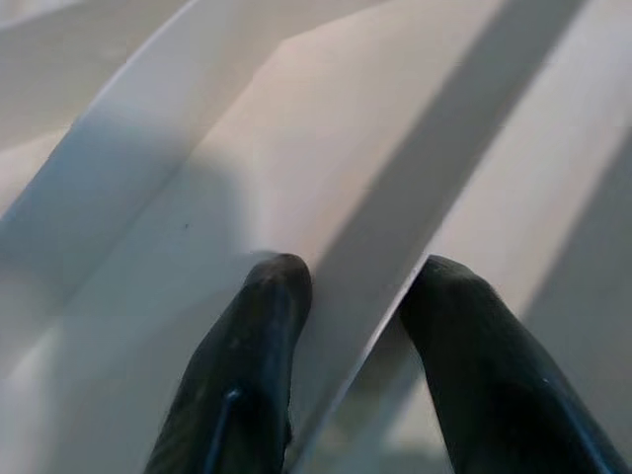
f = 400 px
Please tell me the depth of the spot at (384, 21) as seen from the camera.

That's 14.3 centimetres.

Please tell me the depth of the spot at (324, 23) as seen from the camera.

That's 14.7 centimetres.

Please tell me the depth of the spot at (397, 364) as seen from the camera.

That's 9.1 centimetres.

